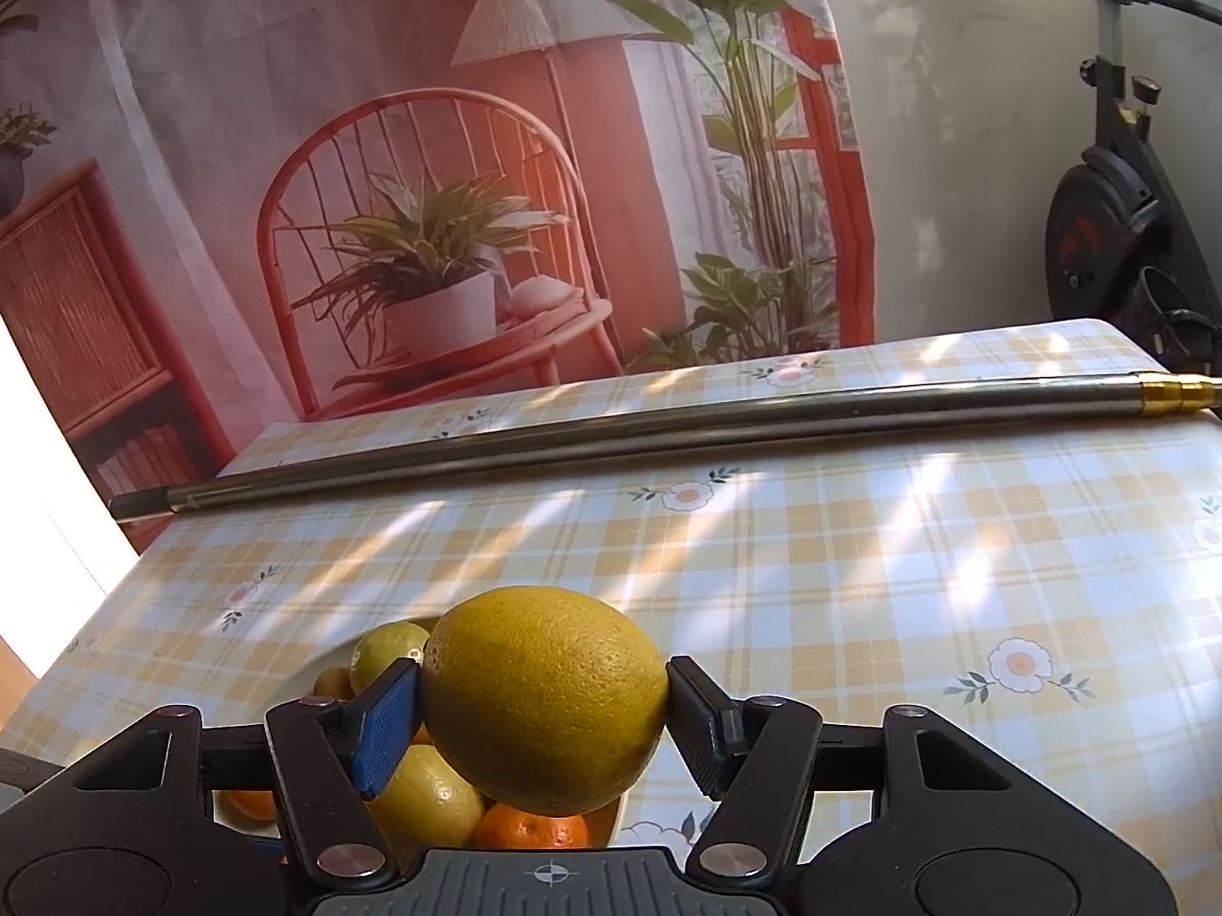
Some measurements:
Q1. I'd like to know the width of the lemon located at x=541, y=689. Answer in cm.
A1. Somewhere near 4.8 centimetres.

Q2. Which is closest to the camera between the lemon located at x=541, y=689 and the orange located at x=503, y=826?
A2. That's the lemon.

